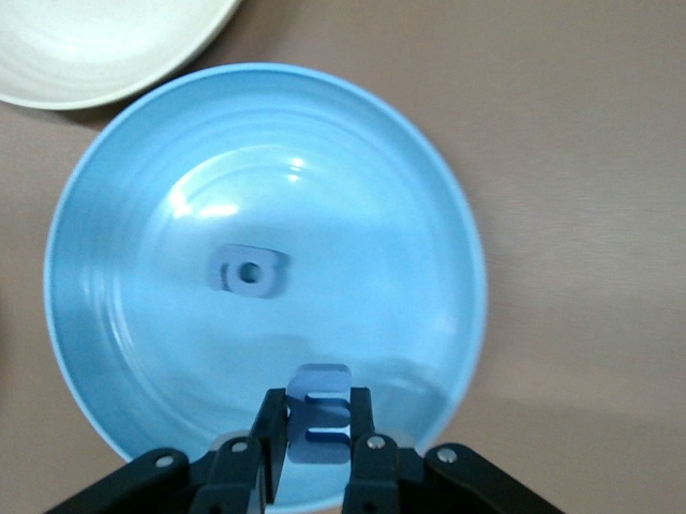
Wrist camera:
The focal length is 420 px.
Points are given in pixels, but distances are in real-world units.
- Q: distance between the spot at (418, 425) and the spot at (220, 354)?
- Approximately 102 millimetres
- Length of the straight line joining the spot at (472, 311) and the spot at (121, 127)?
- Approximately 178 millimetres
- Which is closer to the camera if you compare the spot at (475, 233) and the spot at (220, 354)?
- The spot at (475, 233)
